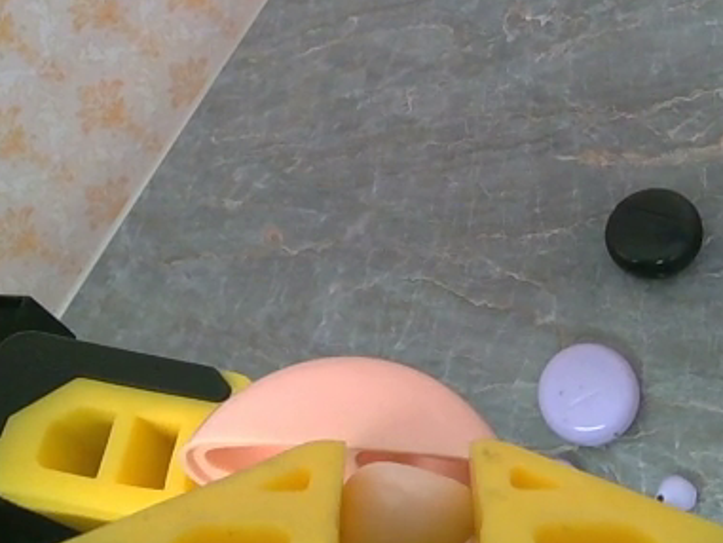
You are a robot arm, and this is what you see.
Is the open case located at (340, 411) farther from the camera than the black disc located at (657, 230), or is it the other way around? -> the black disc
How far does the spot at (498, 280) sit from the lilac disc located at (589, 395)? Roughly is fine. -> 10 centimetres
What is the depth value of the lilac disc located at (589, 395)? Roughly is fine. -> 36 centimetres
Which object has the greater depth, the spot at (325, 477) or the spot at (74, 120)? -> the spot at (74, 120)
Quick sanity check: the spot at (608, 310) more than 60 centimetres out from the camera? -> no
